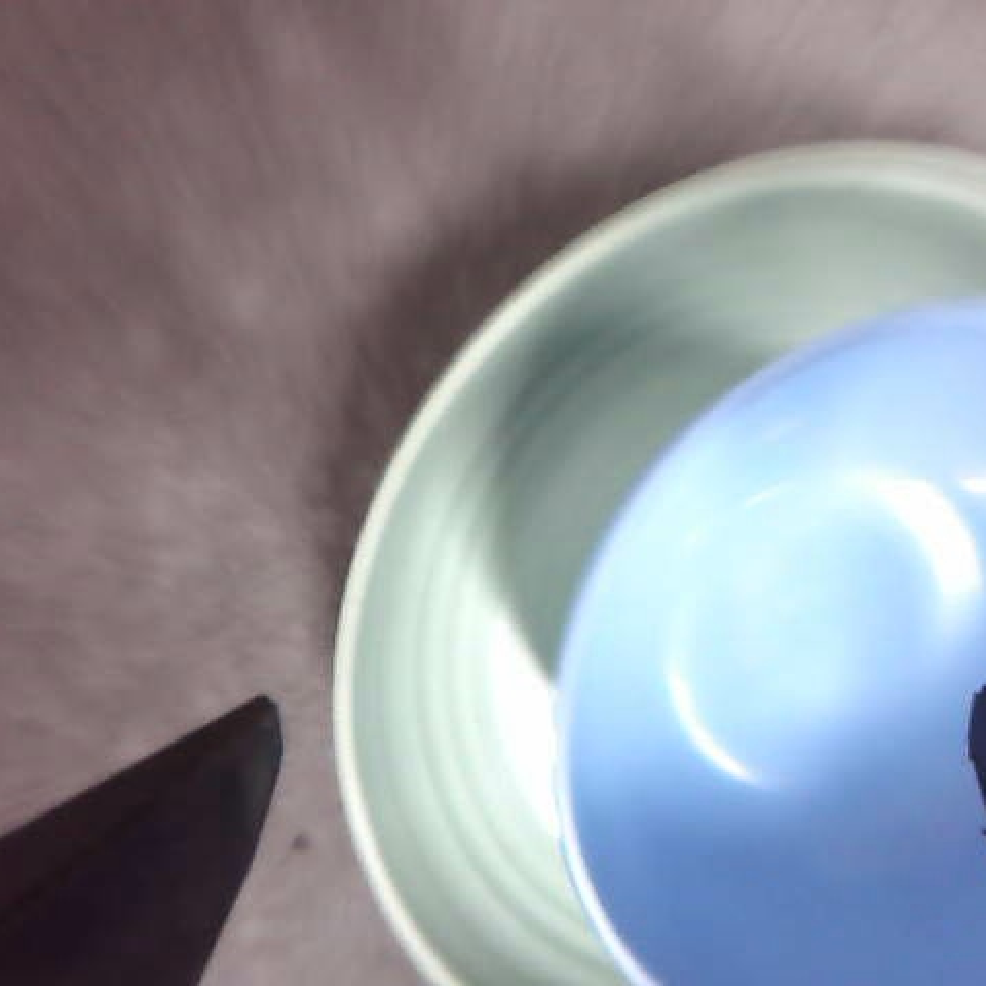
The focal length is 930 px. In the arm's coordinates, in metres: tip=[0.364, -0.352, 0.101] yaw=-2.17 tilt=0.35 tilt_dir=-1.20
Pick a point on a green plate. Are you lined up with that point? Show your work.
Green plate: pixel (767, 251)
Where the gripper would land: (564, 613)
Gap right in the image ~ 0.040 m
Gap up in the image ~ 0.073 m
Image right, in the arm's axes = (cos(yaw), sin(yaw)) = (cos(-2.17), sin(-2.17)) = (-0.564, -0.826)
Image up, in the arm's axes = (-sin(yaw), cos(yaw)) = (0.826, -0.564)
Move = gap right * image right + gap up * image up = 0.040 * (-0.564, -0.826) + 0.073 * (0.826, -0.564) = (0.038, -0.074) m
Target = tip + move = (0.364, -0.352) + (0.038, -0.074) = (0.402, -0.426) m
Distance to move = sqrt(0.038**2 + (-0.074)**2) = 0.083 m
Lined up (within 0.02 m)? 0.083 >= 0.02, so no
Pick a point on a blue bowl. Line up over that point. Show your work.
Blue bowl: pixel (958, 498)
Where the gripper would land: (564, 613)
Gap right in the image ~ 0.084 m
Gap up in the image ~ 0.022 m
Image right, in the arm's axes = (cos(yaw), sin(yaw)) = (cos(-2.17), sin(-2.17)) = (-0.564, -0.826)
Image up, in the arm's axes = (-sin(yaw), cos(yaw)) = (0.826, -0.564)
Move = gap right * image right + gap up * image up = 0.084 * (-0.564, -0.826) + 0.022 * (0.826, -0.564) = (-0.029, -0.082) m
Target = tip + move = (0.364, -0.352) + (-0.029, -0.082) = (0.335, -0.434) m
Distance to move = sqrt((-0.029)**2 + (-0.082)**2) = 0.087 m
Already lined up (within 0.02 m)? 0.087 >= 0.02, so no
